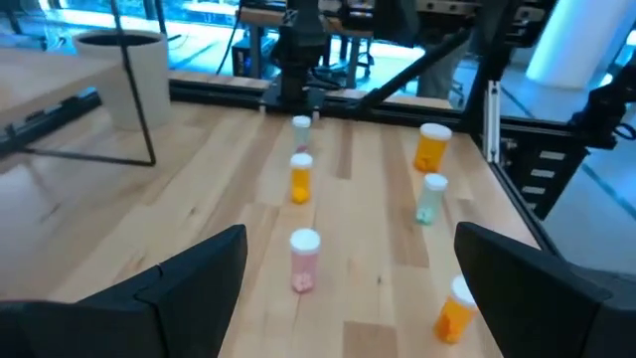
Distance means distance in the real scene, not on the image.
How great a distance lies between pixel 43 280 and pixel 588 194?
2670mm

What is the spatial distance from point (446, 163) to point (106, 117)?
1.995 ft

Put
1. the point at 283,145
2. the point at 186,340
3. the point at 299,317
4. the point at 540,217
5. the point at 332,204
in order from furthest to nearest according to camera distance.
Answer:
the point at 540,217
the point at 283,145
the point at 332,204
the point at 299,317
the point at 186,340

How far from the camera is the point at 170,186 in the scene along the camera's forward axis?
0.429m

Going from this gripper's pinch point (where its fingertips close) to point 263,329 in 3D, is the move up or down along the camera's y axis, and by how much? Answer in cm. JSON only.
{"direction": "down", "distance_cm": 10.7}

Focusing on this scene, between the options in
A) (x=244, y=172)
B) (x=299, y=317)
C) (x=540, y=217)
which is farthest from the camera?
(x=540, y=217)

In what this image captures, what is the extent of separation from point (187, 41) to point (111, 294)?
14.093 ft

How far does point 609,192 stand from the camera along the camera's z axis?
2.100 metres

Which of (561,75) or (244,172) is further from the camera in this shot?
(561,75)

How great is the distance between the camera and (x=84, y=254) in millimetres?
325

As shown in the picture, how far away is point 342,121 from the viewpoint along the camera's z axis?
25.50 inches

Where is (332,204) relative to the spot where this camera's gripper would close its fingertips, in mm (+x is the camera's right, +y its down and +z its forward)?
(5, 10, 314)

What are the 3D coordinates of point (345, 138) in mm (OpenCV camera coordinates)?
(44, -78, 585)

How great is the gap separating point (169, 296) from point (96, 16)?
4960 millimetres

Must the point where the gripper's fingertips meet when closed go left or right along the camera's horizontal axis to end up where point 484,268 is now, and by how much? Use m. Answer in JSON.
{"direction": "right", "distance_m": 0.036}

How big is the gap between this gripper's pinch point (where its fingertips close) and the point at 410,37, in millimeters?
206

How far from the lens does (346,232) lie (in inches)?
15.02

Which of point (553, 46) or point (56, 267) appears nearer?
point (56, 267)

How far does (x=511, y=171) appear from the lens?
67.3 cm

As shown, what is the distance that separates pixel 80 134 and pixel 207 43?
3624 mm

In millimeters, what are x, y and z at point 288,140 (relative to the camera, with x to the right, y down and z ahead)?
(-56, -72, 561)

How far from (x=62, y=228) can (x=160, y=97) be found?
27.7 centimetres

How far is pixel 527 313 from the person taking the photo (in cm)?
7.4

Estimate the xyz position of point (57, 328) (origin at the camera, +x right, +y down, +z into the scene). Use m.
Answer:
(-0.033, 0.018, 0.040)

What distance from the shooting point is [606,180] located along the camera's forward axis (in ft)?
7.336

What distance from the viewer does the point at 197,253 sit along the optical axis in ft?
0.269
